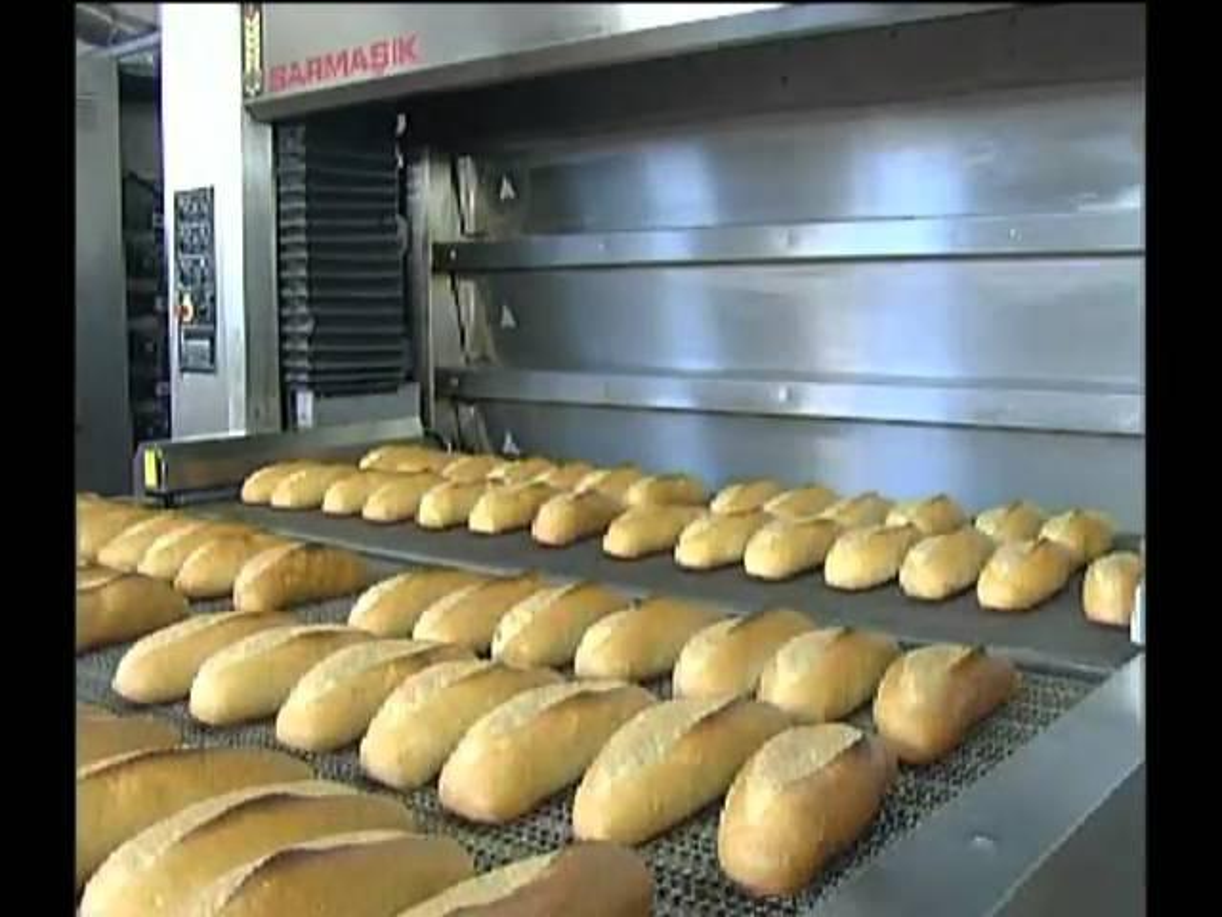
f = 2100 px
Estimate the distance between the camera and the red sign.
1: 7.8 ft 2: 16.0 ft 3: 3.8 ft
2: 16.0 ft
